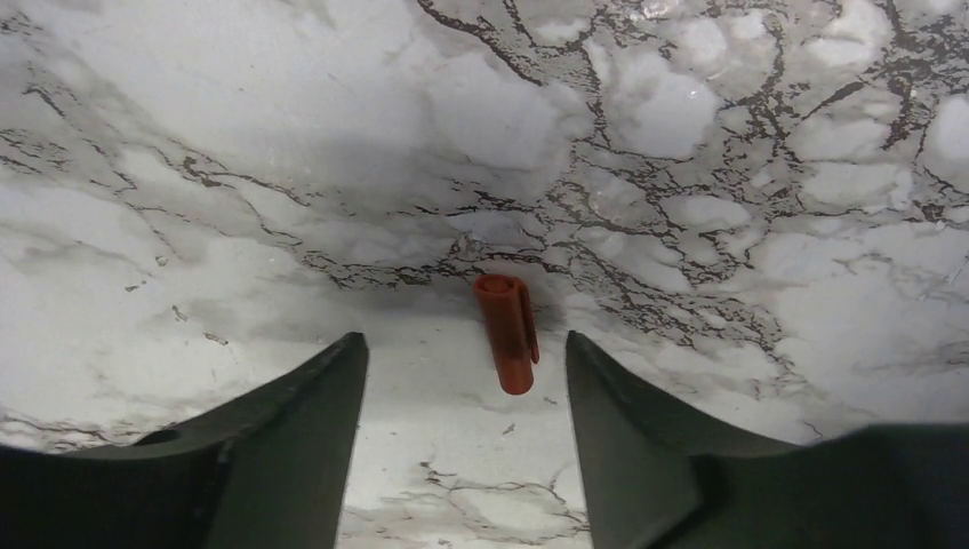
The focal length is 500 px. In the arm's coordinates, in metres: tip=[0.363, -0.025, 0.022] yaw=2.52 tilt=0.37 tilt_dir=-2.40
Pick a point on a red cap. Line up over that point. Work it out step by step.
Red cap: at (503, 297)
Spot straight below the gripper: (464, 331)
Gap right in the image ≈ 0.011 m
Gap up in the image ≈ 0.018 m
Image right, in the arm's axes = (cos(yaw), sin(yaw)) = (cos(2.52), sin(2.52)) = (-0.813, 0.582)
Image up, in the arm's axes = (-sin(yaw), cos(yaw)) = (-0.582, -0.813)
Move = gap right * image right + gap up * image up = 0.011 * (-0.813, 0.582) + 0.018 * (-0.582, -0.813) = (-0.019, -0.008) m
Target = tip + move = (0.363, -0.025) + (-0.019, -0.008) = (0.344, -0.033) m
Length of the move = sqrt((-0.019)^2 + (-0.008)^2) = 0.021 m
Lined up before moving (within 0.02 m)? 0.021 >= 0.02, so no
